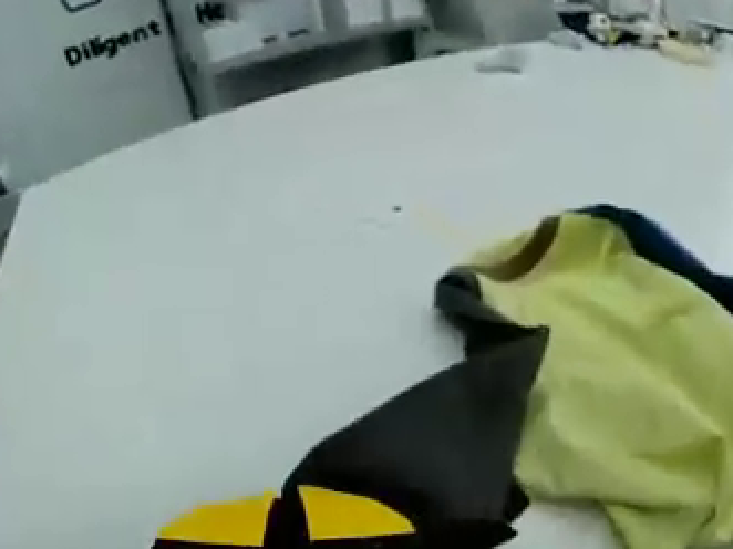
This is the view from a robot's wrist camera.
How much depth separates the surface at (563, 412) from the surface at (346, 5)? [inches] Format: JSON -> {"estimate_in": 72.6}
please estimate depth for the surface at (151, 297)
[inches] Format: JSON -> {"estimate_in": 16.6}
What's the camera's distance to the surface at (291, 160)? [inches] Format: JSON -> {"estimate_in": 25.8}
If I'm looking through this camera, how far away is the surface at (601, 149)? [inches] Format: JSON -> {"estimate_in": 23.8}
